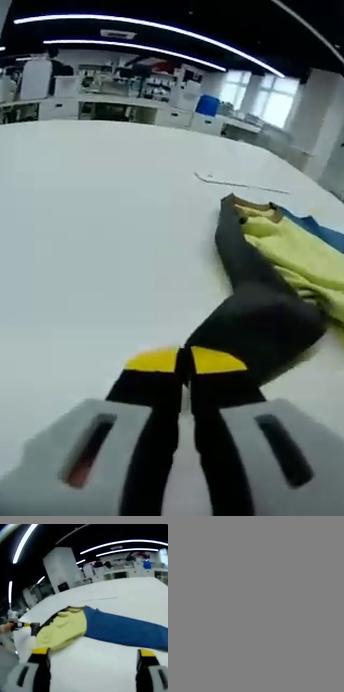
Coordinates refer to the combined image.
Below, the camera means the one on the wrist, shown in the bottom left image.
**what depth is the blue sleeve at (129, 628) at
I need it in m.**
about 0.204 m

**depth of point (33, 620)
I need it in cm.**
about 68.4 cm

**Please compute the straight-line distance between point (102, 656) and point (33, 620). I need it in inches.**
about 30.7 in

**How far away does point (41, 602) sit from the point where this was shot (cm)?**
about 149.9 cm

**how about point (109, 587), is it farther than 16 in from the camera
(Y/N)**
Y

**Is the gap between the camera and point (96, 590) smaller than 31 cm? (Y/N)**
N

